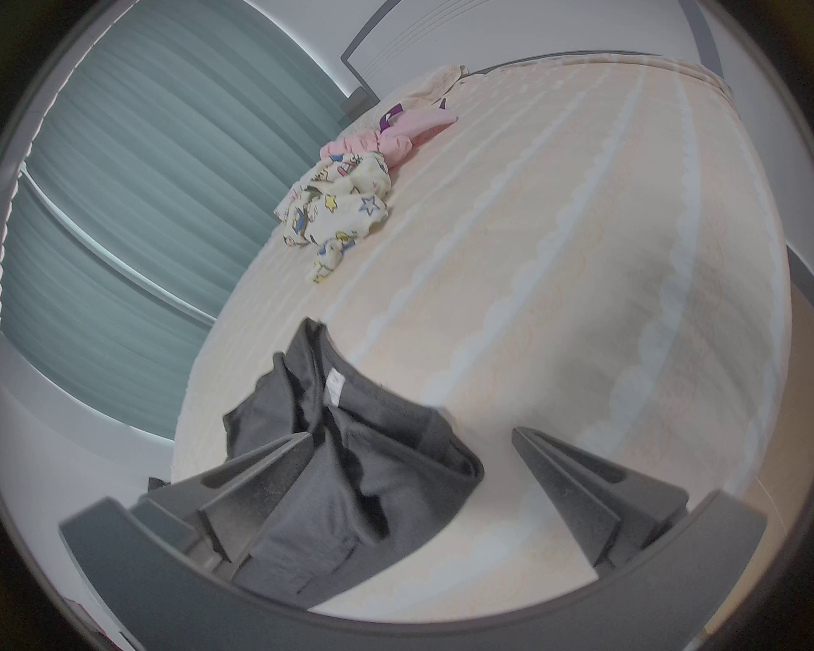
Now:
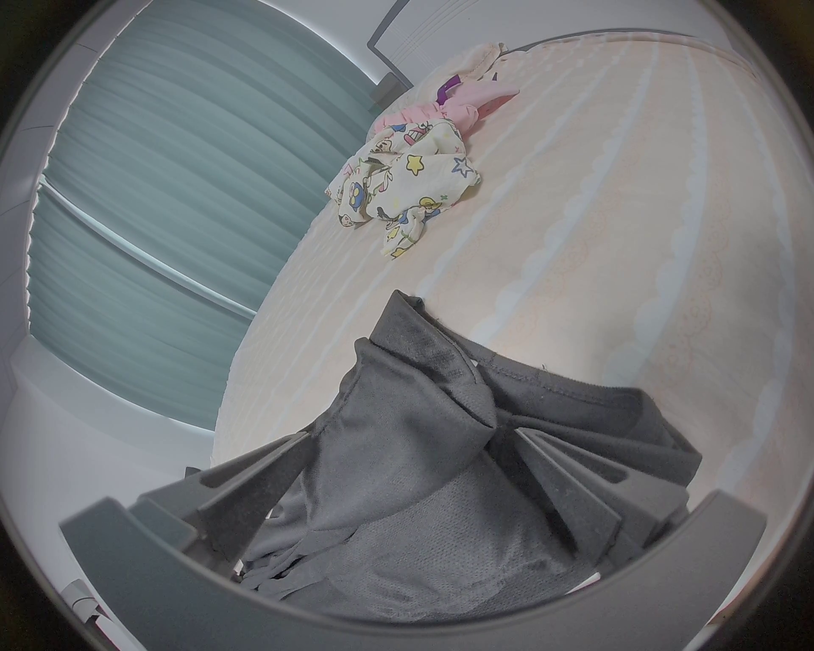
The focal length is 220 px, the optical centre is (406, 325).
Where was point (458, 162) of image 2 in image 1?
[365, 201]
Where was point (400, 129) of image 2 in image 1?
[337, 159]
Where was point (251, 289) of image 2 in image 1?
[214, 297]
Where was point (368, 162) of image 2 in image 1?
[307, 190]
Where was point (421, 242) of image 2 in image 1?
[336, 270]
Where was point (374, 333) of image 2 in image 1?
[287, 351]
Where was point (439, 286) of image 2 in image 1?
[337, 313]
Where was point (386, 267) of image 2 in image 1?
[310, 291]
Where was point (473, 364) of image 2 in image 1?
[342, 379]
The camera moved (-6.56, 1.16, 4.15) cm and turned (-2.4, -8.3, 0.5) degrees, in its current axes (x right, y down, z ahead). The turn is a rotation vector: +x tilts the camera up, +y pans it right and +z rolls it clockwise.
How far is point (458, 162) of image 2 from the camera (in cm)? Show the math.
Same point in image 1: (365, 201)
Lens distortion: too large to triangulate
Depth ≈ 18.3 cm
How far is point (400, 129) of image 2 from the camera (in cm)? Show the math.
Same point in image 1: (337, 159)
Lens distortion: too large to triangulate
Depth ≈ 27.4 cm
